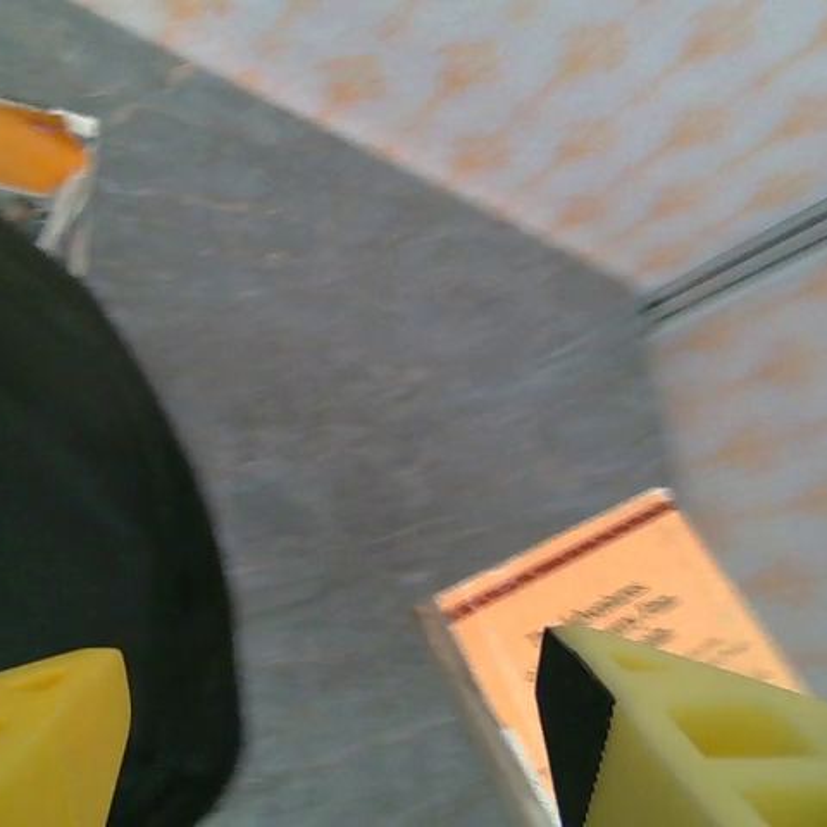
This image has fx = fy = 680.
**If this photo were placed immediately to the left of another photo, would the orange book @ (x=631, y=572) be closer to the join than to this photo's outer edge?**
yes

**When the gripper slides sideways to push the orange book, which side of the gripper trails, right or left, from the camera's view?**
left

